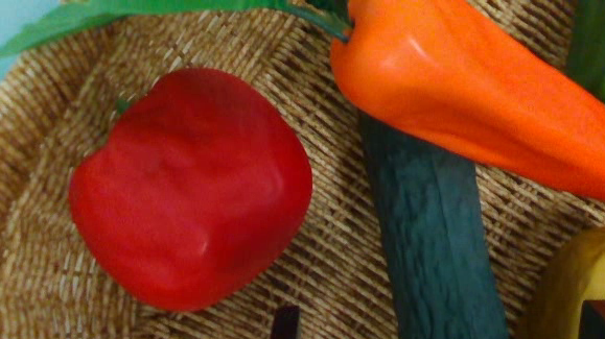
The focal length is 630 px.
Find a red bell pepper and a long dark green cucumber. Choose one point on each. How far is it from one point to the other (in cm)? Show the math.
Red bell pepper: at (188, 187), depth ≈ 19.0 cm
Long dark green cucumber: at (439, 303), depth ≈ 20.3 cm
Offset across the image ≈ 8.5 cm
Depth offset = 20.3 - 19.0 = 1.3 cm
Distance = sqrt(offset across the image^2 + depth offset^2) = sqrt(8.5^2 + 1.3^2) = 8.6 cm
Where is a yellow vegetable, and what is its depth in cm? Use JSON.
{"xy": [554, 323], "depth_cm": 22.1}
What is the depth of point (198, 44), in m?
0.251
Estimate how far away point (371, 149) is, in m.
0.234
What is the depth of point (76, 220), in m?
0.201
